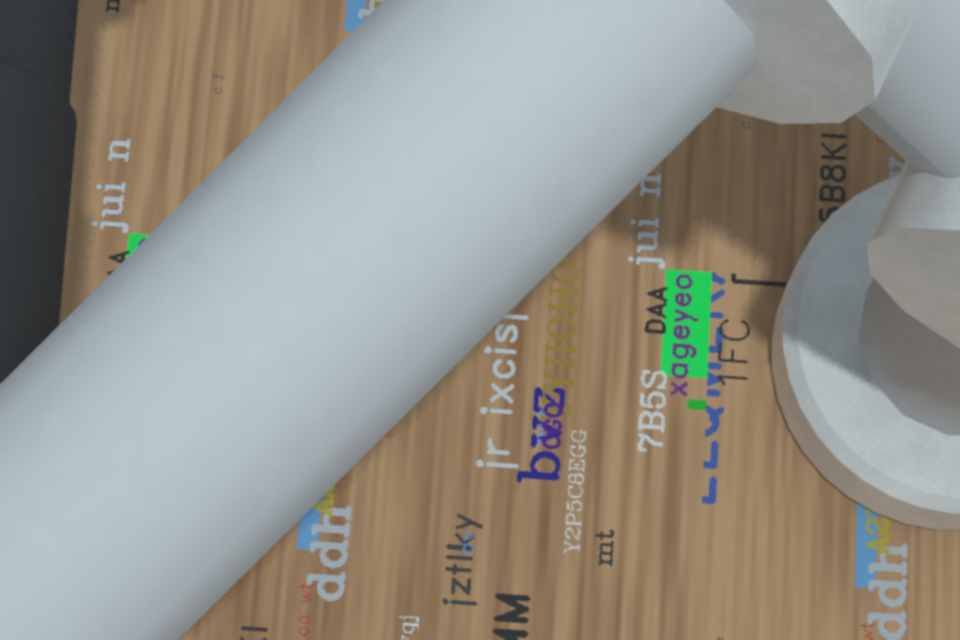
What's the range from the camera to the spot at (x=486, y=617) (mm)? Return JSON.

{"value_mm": 697}

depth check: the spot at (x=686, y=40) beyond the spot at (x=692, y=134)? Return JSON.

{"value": false}

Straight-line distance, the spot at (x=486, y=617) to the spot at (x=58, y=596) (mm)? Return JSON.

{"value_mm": 272}

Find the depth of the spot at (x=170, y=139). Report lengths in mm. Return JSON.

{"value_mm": 738}

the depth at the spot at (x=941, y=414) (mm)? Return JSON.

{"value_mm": 660}

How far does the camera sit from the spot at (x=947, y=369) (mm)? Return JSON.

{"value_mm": 621}

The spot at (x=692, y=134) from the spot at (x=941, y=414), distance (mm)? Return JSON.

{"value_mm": 135}

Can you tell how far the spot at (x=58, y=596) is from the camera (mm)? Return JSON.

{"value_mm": 441}

